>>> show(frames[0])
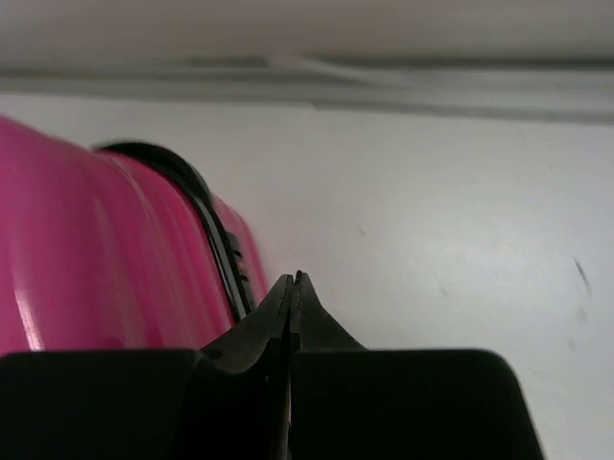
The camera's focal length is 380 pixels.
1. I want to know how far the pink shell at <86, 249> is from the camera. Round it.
12 centimetres.
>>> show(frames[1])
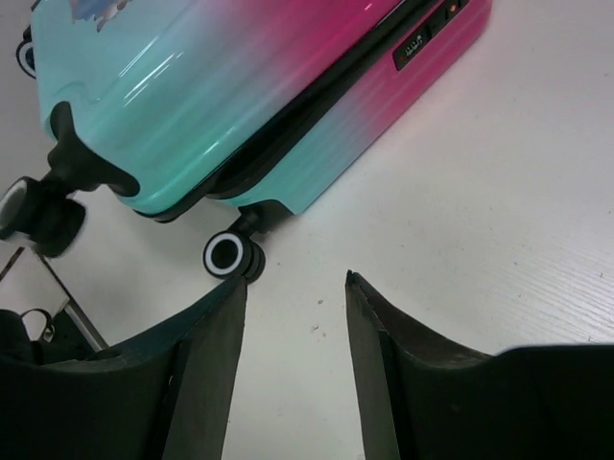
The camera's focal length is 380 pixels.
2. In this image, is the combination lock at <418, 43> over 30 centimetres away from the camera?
Yep.
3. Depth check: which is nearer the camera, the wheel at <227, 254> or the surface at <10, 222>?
The surface at <10, 222>.
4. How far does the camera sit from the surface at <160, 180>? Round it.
31 centimetres.
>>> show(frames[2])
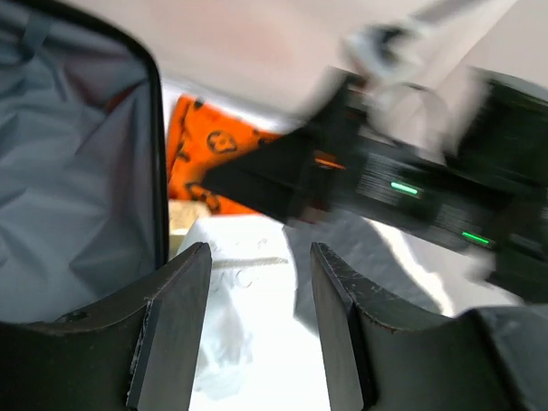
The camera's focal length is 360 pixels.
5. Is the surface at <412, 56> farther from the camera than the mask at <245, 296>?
Nope.
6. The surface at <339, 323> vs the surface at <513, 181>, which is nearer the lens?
The surface at <339, 323>.
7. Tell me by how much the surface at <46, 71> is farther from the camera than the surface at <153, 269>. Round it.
14 centimetres.
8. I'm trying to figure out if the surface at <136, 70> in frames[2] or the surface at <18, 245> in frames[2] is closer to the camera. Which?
The surface at <18, 245> in frames[2].
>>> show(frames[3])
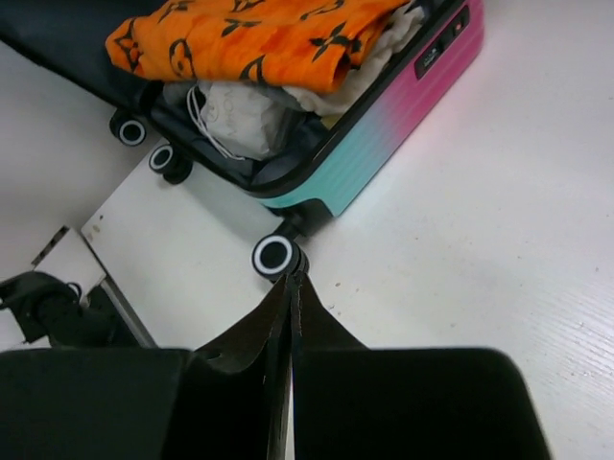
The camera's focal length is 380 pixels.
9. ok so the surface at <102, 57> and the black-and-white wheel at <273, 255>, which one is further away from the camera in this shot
The surface at <102, 57>.
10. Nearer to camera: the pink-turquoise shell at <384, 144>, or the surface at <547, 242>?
The surface at <547, 242>.
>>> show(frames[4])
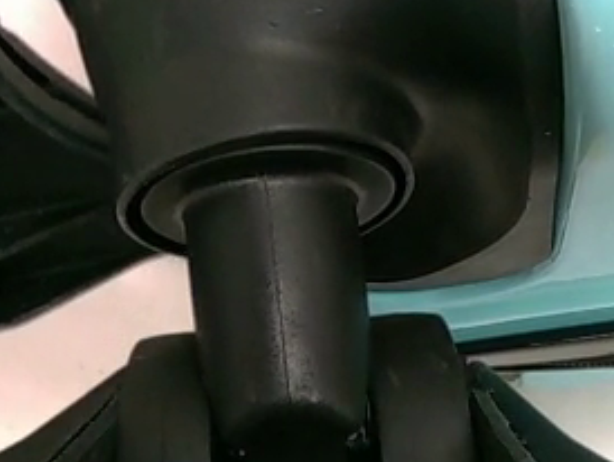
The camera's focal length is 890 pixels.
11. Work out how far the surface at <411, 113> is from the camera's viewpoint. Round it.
12 centimetres.
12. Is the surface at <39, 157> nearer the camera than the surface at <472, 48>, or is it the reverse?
The surface at <472, 48>.
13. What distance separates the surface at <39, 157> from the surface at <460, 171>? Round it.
11 centimetres.
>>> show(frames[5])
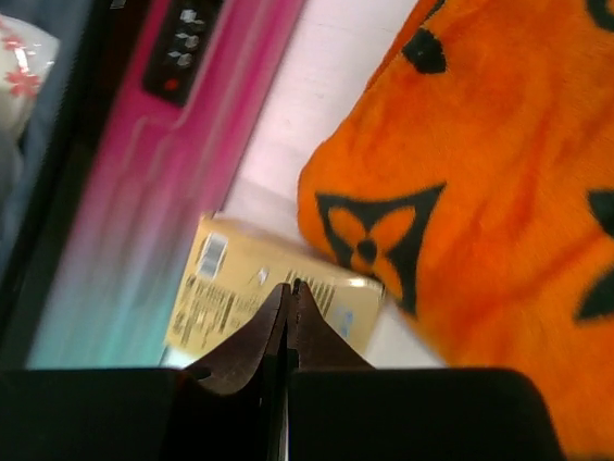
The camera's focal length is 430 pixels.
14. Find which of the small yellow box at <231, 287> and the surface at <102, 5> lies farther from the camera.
The small yellow box at <231, 287>.
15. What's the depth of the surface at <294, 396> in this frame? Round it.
3 centimetres.
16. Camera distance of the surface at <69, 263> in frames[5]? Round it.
15 centimetres.
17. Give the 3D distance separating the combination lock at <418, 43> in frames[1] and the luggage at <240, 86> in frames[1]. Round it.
19 centimetres.
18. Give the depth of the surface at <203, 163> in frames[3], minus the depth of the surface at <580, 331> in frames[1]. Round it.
16 centimetres.
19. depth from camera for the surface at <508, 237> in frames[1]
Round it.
33 centimetres.
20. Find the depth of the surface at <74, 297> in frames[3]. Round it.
48 centimetres.
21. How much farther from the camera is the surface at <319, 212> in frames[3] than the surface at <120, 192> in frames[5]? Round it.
27 centimetres.
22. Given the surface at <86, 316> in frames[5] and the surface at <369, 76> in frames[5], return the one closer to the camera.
The surface at <86, 316> in frames[5].
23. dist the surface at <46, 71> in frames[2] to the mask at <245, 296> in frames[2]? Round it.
39 centimetres.
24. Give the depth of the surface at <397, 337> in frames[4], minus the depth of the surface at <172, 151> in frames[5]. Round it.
-5 centimetres.
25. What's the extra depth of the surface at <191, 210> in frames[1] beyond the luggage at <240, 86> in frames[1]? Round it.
24 centimetres.
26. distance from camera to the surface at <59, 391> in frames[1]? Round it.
4 centimetres.
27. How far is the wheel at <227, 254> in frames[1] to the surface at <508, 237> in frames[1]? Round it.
27 centimetres.
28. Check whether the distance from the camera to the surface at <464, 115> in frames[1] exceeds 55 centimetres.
Nope.
